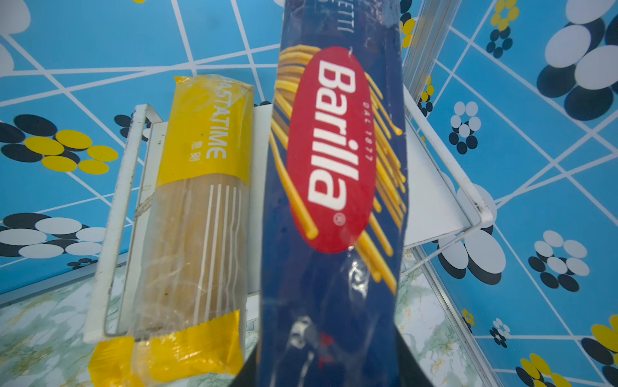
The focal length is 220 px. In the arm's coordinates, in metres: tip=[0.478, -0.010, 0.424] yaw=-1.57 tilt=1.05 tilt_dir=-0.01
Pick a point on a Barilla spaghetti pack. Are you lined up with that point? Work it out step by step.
Barilla spaghetti pack: at (331, 345)
Going straight down, the gripper lands at: (322, 317)
Offset right in the picture ≈ 0.000 m
Offset up in the picture ≈ -0.011 m
Picture right, in the arm's axes = (cos(yaw), sin(yaw)) = (cos(-1.57), sin(-1.57)) = (0.001, -1.000)
Picture up, in the arm's axes = (-sin(yaw), cos(yaw)) = (1.000, 0.001)
Move = offset right * picture right + offset up * picture up = 0.000 * (0.001, -1.000) + (-0.011) * (1.000, 0.001) = (-0.011, 0.000) m
Goal = tip + move = (0.478, -0.010) + (-0.011, 0.000) = (0.467, -0.010) m
Distance to move = sqrt((-0.011)^2 + 0.000^2) = 0.011 m
Lined up (within 0.02 m)? 0.011 < 0.02, so yes
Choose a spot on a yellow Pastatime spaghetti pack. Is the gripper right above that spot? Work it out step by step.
Yellow Pastatime spaghetti pack: at (185, 339)
Going straight down, the gripper lands at: (322, 317)
Offset right in the picture ≈ -0.074 m
Offset up in the picture ≈ -0.009 m
Picture right, in the arm's axes = (cos(yaw), sin(yaw)) = (cos(-1.57), sin(-1.57)) = (0.001, -1.000)
Picture up, in the arm's axes = (-sin(yaw), cos(yaw)) = (1.000, 0.001)
Move = offset right * picture right + offset up * picture up = -0.074 * (0.001, -1.000) + (-0.009) * (1.000, 0.001) = (-0.009, 0.074) m
Goal = tip + move = (0.478, -0.010) + (-0.009, 0.074) = (0.469, 0.064) m
Distance to move = sqrt((-0.009)^2 + 0.074^2) = 0.075 m
Lined up (within 0.02 m)? 0.075 >= 0.02, so no
